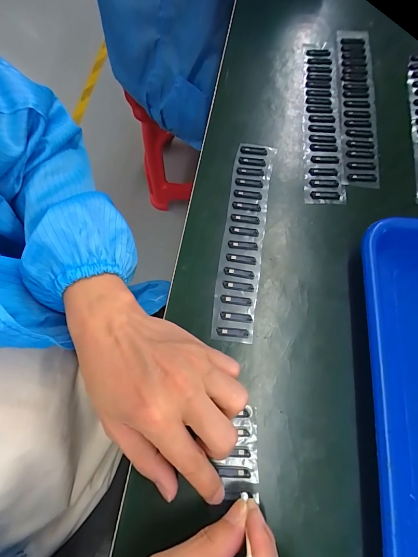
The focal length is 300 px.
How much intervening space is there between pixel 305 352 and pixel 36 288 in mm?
226

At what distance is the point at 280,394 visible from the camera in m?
0.24

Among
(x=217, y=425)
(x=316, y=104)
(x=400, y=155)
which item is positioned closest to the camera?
(x=217, y=425)

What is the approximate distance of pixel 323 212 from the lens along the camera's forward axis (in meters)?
0.29

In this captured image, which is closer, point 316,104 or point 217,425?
point 217,425

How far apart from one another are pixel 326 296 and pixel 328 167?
0.448 feet

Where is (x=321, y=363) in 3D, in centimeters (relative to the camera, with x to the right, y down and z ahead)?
(9.1, 6.9, 24.7)

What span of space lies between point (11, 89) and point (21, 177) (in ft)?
0.22

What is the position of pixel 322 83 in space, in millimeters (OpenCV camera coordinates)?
(129, -222, 347)

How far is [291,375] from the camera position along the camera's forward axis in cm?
24.4

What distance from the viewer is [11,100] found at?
0.24 metres

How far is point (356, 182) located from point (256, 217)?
107 mm

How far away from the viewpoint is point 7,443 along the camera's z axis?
21.6 centimetres

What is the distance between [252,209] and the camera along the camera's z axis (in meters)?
0.30

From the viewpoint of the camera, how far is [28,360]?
0.758 ft

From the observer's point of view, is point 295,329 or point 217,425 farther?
point 295,329

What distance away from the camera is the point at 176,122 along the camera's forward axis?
74.6 centimetres

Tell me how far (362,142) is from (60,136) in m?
0.30

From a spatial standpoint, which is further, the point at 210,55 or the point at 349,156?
the point at 210,55

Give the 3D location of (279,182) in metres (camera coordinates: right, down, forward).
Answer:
(0.070, -0.095, 0.302)

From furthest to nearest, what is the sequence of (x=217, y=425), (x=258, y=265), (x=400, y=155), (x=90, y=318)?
(x=400, y=155) → (x=258, y=265) → (x=90, y=318) → (x=217, y=425)

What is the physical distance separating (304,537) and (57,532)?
0.920ft

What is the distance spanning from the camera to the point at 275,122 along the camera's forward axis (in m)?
0.33
